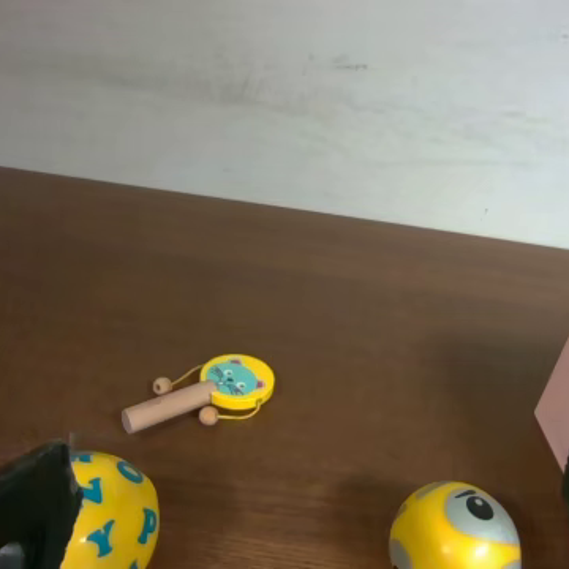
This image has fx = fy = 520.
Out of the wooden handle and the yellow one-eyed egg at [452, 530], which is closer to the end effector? The yellow one-eyed egg
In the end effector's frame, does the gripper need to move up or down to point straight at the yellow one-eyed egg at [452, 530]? Down
